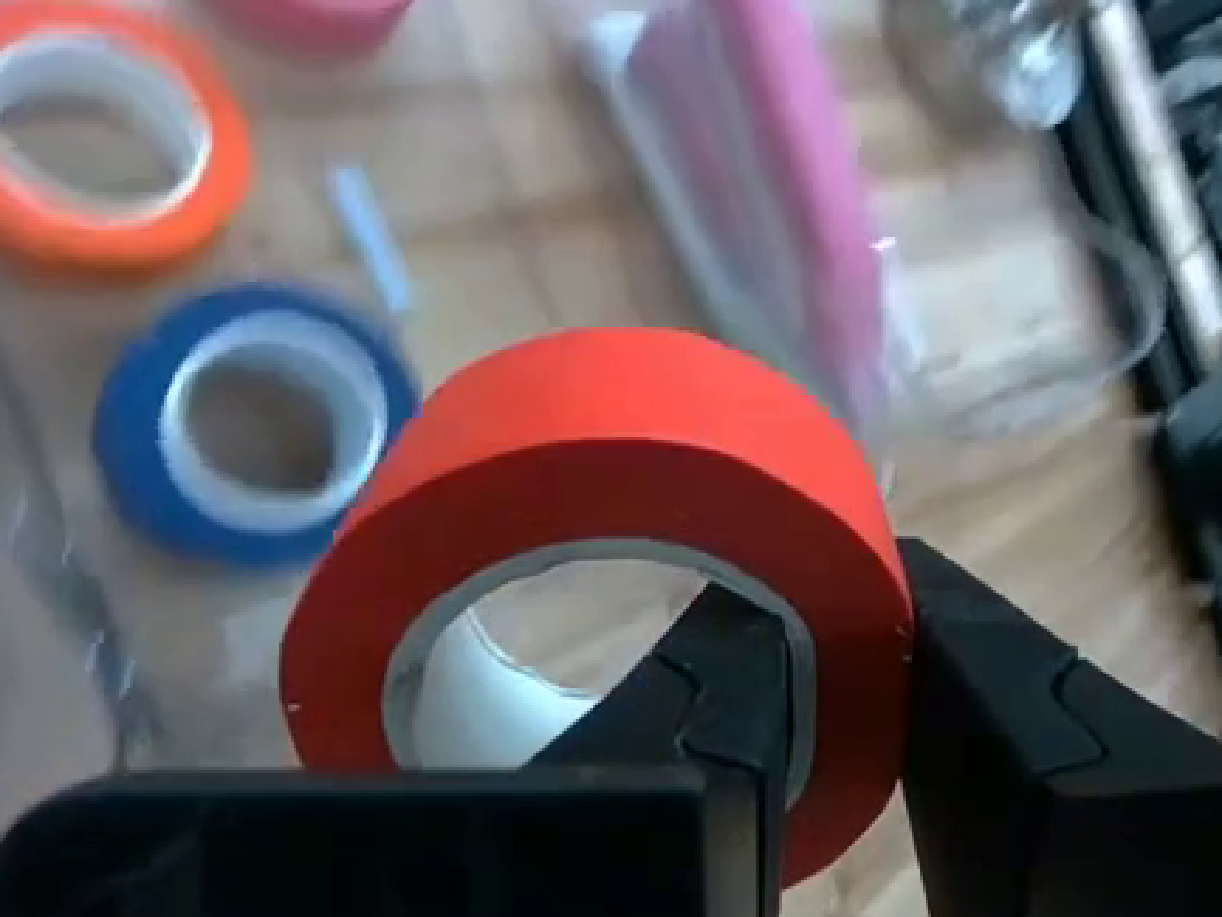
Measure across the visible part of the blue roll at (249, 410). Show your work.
Actual size ≈ 6.0 cm
Endpoints: (162, 547), (321, 300)
Apparent size = √((321 - 162)² + (547 - 300)²) = 294 px
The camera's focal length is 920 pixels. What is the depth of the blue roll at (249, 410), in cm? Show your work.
Distance from the camera = focal length × actual size / apparent size = 920 × 6.0 / 294 = 18.8 cm
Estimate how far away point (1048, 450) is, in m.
0.482
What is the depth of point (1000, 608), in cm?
8.5
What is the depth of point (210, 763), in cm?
21.3
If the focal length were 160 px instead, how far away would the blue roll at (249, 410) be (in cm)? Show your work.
Distance from the camera = focal length × actual size / apparent size = 160 × 6.0 / 294 = 3.3 cm
